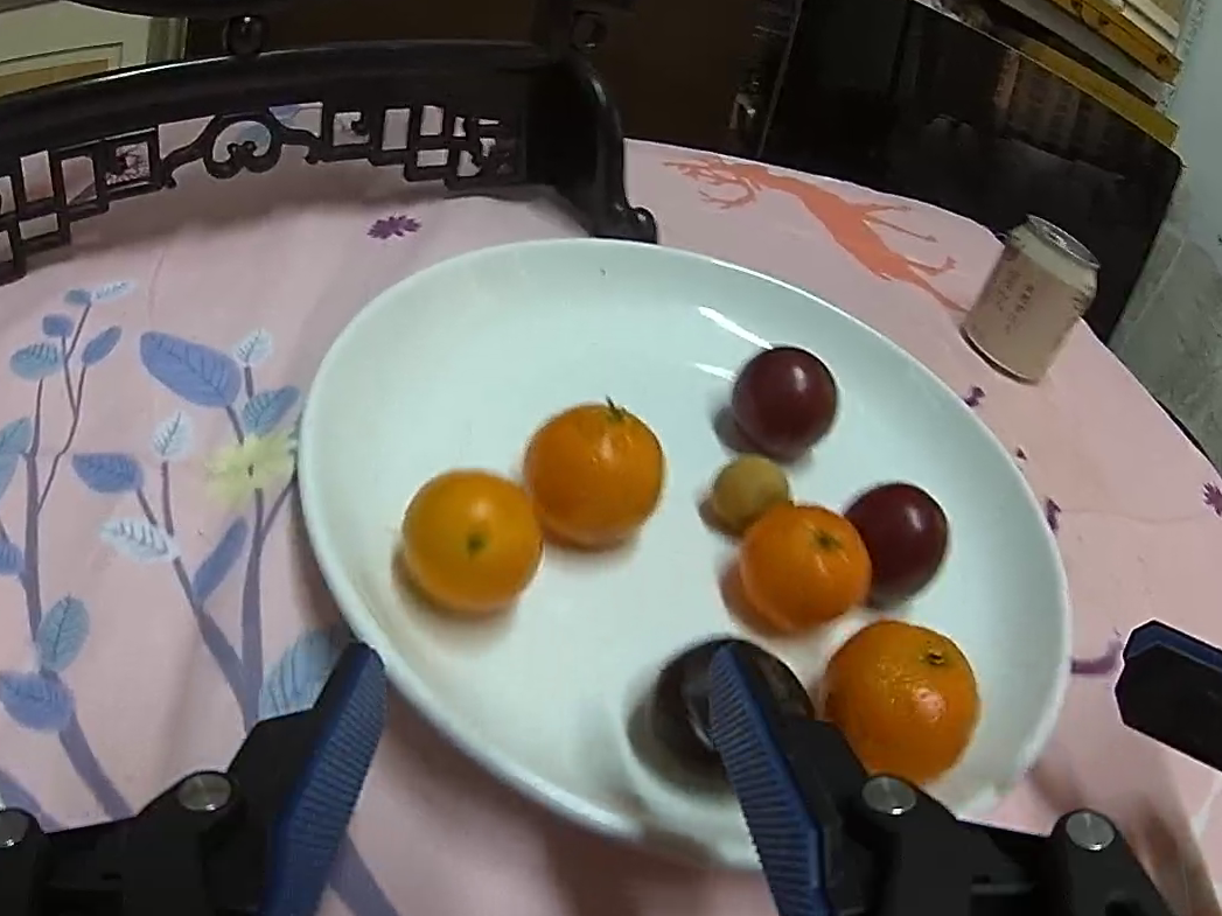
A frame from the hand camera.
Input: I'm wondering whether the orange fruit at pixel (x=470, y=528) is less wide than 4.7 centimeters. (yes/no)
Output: yes
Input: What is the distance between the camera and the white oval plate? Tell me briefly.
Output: I'd say 25.6 centimeters.
